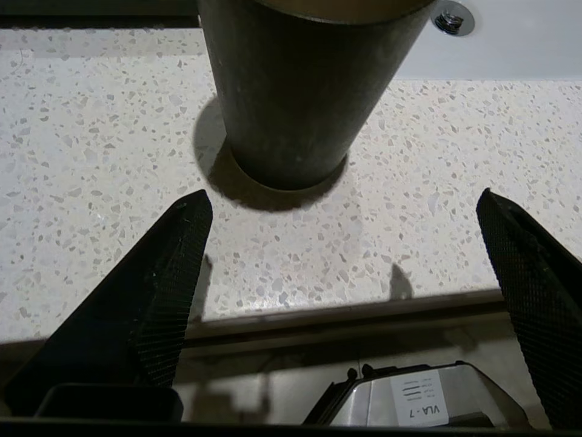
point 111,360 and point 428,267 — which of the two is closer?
point 111,360

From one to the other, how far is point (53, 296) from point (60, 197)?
0.150 ft

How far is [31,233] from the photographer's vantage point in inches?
7.05

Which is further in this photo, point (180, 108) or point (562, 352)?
point (180, 108)

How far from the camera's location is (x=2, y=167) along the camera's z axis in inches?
7.42

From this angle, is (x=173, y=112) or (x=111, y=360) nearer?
(x=111, y=360)

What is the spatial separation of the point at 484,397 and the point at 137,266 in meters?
0.886

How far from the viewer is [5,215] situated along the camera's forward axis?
0.181m

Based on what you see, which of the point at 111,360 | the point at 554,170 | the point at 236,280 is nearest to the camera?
the point at 111,360

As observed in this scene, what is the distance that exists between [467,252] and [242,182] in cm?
12.0

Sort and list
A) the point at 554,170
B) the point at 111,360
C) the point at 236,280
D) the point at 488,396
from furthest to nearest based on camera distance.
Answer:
the point at 488,396
the point at 554,170
the point at 236,280
the point at 111,360

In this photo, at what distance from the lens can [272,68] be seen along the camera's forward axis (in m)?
0.111

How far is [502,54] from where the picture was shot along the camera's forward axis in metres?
0.455

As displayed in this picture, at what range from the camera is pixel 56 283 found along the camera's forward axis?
17.3 cm

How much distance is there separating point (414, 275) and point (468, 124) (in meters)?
0.102

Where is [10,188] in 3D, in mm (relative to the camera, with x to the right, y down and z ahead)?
(-127, -14, 185)

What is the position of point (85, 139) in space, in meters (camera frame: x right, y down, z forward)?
(-0.100, -0.039, 0.198)

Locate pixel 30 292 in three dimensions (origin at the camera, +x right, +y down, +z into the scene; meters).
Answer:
(-0.109, 0.031, 0.170)

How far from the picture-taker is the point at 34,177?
18.8cm

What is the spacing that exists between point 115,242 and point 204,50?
0.118m

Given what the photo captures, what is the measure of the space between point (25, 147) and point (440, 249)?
20.8cm

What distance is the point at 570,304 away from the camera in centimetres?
7.7

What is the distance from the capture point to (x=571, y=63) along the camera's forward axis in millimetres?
452
